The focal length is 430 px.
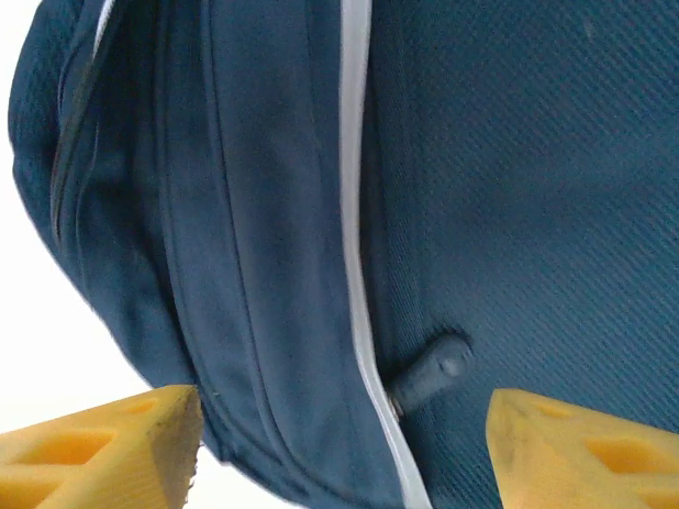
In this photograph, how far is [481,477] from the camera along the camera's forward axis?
0.466 ft

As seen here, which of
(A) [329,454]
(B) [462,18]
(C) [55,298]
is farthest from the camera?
(C) [55,298]

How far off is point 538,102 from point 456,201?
35mm

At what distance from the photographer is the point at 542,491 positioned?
72 mm

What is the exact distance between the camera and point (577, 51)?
0.114 metres

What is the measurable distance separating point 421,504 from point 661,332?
0.092 m

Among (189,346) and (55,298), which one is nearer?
(189,346)

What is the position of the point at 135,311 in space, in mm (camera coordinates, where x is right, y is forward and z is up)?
(-75, 157, -21)

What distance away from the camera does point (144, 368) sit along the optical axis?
0.163 m

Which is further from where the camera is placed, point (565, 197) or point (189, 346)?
point (189, 346)

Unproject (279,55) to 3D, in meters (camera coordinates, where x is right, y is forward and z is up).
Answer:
(-0.018, 0.131, 0.061)

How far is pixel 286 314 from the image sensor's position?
143mm

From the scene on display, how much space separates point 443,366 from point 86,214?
128 mm

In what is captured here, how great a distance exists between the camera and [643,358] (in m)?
0.126

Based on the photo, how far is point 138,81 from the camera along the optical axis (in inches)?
5.80

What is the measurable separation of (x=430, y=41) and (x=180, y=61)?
0.083 metres

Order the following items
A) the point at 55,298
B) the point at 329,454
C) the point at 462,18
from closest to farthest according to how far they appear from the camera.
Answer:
the point at 462,18
the point at 329,454
the point at 55,298

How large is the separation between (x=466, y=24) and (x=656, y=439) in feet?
0.356

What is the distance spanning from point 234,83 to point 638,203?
123 mm

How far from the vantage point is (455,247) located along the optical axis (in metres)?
0.135

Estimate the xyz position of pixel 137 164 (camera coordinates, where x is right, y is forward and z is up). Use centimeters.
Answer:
(-7.1, 15.2, 3.2)

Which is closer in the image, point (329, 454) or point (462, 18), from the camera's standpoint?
point (462, 18)

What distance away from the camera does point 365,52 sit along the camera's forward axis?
4.75 inches
